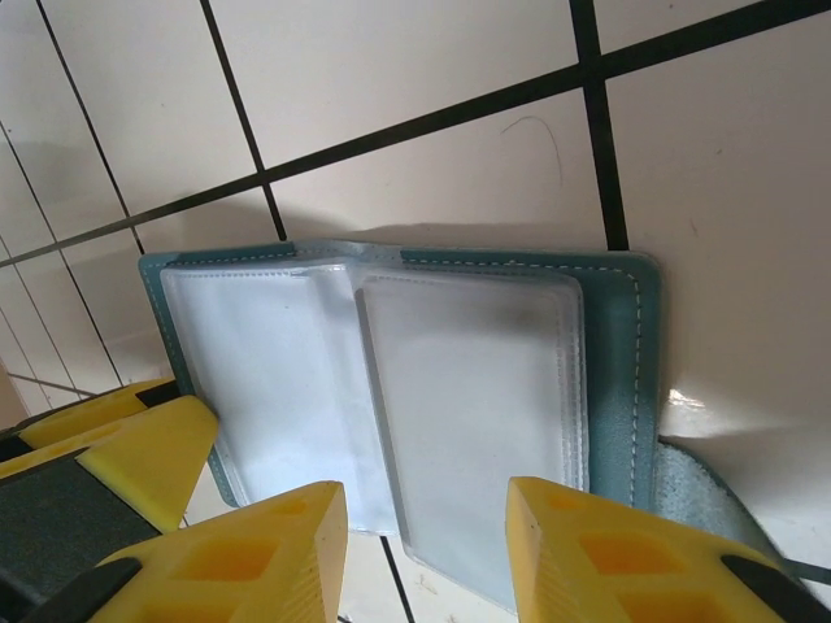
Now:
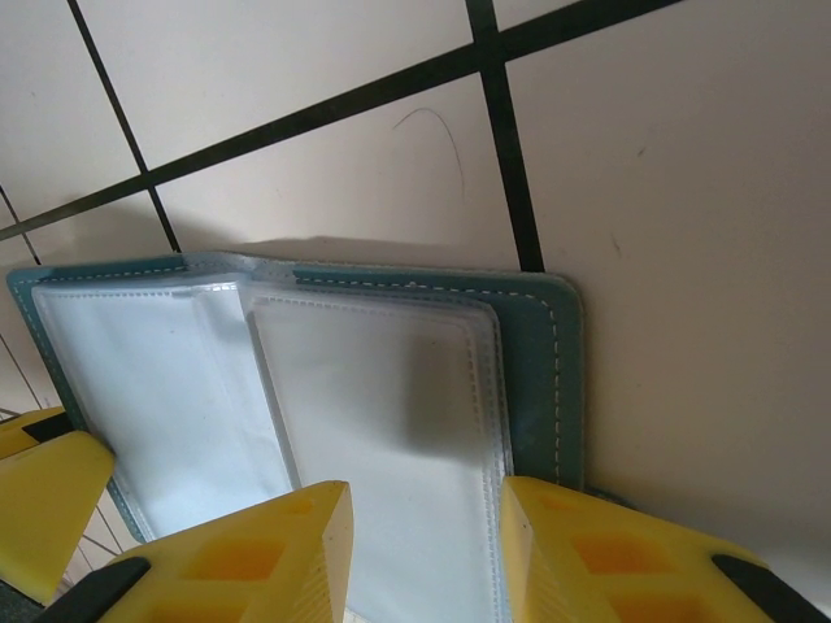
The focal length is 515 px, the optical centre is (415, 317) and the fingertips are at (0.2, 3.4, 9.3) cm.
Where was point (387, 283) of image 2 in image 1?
[487, 262]
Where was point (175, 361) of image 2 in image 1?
[286, 333]
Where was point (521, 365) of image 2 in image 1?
[608, 329]
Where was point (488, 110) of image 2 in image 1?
[588, 118]
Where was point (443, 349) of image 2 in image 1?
[534, 319]
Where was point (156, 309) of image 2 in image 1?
[274, 287]
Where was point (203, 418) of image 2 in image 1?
[305, 385]
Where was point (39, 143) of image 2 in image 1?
[162, 146]
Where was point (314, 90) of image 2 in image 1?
[430, 101]
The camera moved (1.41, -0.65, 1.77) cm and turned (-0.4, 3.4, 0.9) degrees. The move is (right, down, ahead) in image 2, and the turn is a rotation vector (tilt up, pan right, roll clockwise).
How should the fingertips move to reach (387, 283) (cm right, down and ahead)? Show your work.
Match in image 1: (487, 262)
Lens distortion: small
Without the rotation = (487, 262) rotated by (0.4, -3.4, -0.9) degrees = (455, 258)
Disparity in x = 455 − 387 = 68 px
Pixels from centre = 455 − 415 = 40 px
Depth = (focal length × move right − pixels from centre × move ahead) ÷ disparity = (515 × 1.41 − 40 × 1.77) ÷ 68 = (726.15 − 70.8) ÷ 68 = 655.35 ÷ 68 = 9.6 cm
Right of the camera = (x − centre x) × depth ÷ focal length = (387 − 415) × 9.6 ÷ 515 = -0.5 cm
Down from the camera = (y − centre y) × depth ÷ focal length = (283 − 317) × 9.6 ÷ 515 = -0.6 cm
Offset = (right, down, depth) − fingertips = (-0.5, -0.6, 9.6) − (0.2, 3.4, 9.3) = (-0.7, -4.0, 0.3) cm
Is that point where the fingertips would close? no
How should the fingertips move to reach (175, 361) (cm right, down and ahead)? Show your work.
Match in image 1: (286, 333)
Lens distortion: small
Without the rotation = (286, 333) rotated by (0.4, -3.4, -0.9) degrees = (253, 332)
Disparity in x = 253 − 175 = 78 px
Pixels from centre = 253 − 415 = -162 px
Depth = (focal length × move right − pixels from centre × move ahead) ÷ disparity = (515 × 1.41 − (-162) × 1.77) ÷ 78 = (726.15 − (-286.74)) ÷ 78 = 1012.89 ÷ 78 = 13.0 cm
Right of the camera = (x − centre x) × depth ÷ focal length = (175 − 415) × 13.0 ÷ 515 = -6.1 cm
Down from the camera = (y − centre y) × depth ÷ focal length = (361 − 317) × 13.0 ÷ 515 = 1.1 cm
Offset = (right, down, depth) − fingertips = (-6.1, 1.1, 13.0) − (0.2, 3.4, 9.3) = (-6.3, -2.3, 3.7) cm
Is that point where the fingertips would close? no
